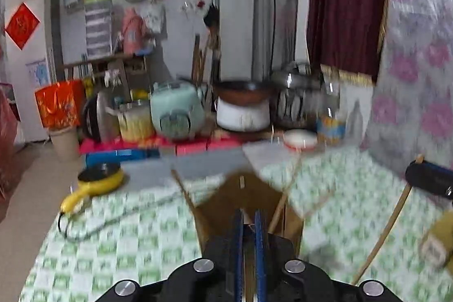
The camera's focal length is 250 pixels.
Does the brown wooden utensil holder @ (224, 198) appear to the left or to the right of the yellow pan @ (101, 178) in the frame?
right
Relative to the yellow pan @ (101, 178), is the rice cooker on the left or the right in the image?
right
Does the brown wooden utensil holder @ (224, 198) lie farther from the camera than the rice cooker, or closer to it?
closer
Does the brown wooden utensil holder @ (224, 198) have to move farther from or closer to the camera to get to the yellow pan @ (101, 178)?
farther
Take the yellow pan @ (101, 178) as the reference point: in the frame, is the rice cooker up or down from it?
up
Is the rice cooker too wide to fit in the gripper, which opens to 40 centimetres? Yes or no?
no
